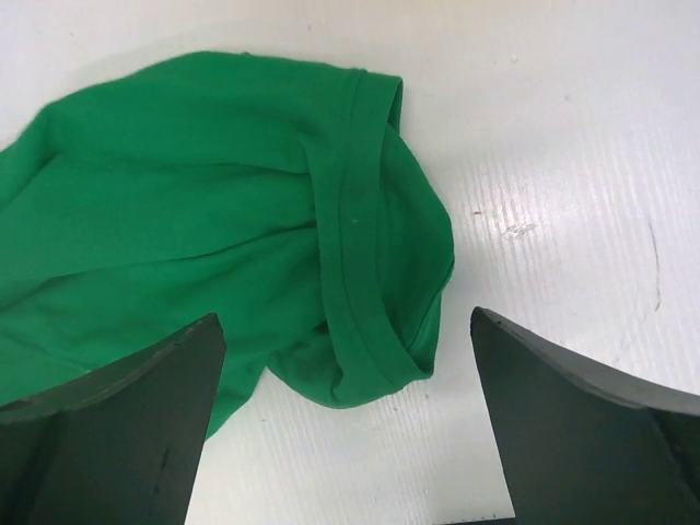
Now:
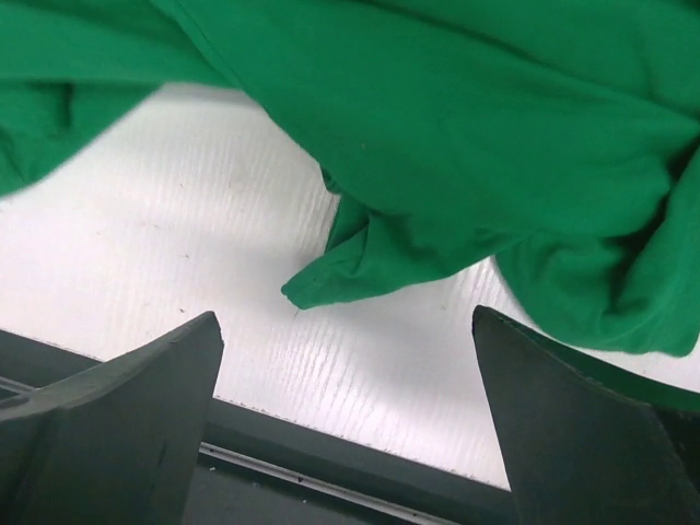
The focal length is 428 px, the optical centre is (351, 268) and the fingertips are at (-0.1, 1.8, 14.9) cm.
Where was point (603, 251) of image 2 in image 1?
[319, 336]
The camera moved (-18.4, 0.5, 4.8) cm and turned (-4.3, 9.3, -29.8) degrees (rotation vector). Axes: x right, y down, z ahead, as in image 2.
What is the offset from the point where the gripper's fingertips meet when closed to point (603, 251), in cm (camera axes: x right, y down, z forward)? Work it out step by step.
In image 1: (319, 336)
Lens distortion: small
Corrected for the turn = (319, 336) rotated by (4.3, -9.3, 29.8) degrees = (229, 263)
Parallax in x = 229 − 603 = -374 px
Pixels from centre = 229 − 351 = -122 px
Depth = (focal length × move right − pixels from centre × move ahead) / parallax = (428 × (-18.4) − (-122) × 4.8) / (-374) = (-7875.2 − (-585.6)) / (-374) = -7289.6 / (-374) = 19.5 cm
Right of the camera = (x − centre x) × depth / focal length = (603 − 351) × 19.5 / 428 = 11.5 cm
Down from the camera = (y − centre y) × depth / focal length = (251 − 268) × 19.5 / 428 = -0.8 cm
From the fingertips = (right, down, depth) − fingertips = (11.5, -0.8, 19.5) − (-0.1, 1.8, 14.9) = (11.6, -2.6, 4.6) cm
Between the fingers? no
